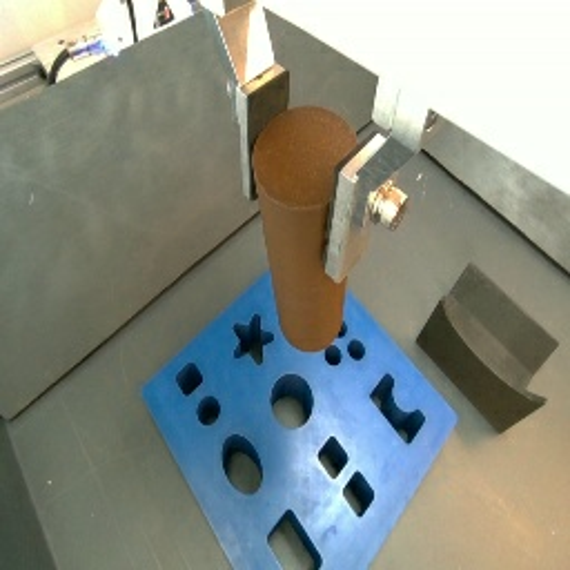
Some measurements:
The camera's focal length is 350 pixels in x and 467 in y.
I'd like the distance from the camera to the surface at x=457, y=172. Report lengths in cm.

56.8 centimeters.

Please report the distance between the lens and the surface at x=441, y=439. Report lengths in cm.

34.1 centimeters.

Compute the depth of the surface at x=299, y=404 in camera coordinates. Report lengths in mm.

395 millimeters.

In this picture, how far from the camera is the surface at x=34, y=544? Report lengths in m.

0.320 meters.

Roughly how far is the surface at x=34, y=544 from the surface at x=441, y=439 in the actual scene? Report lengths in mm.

393 millimeters.

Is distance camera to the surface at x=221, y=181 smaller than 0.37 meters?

Nope.

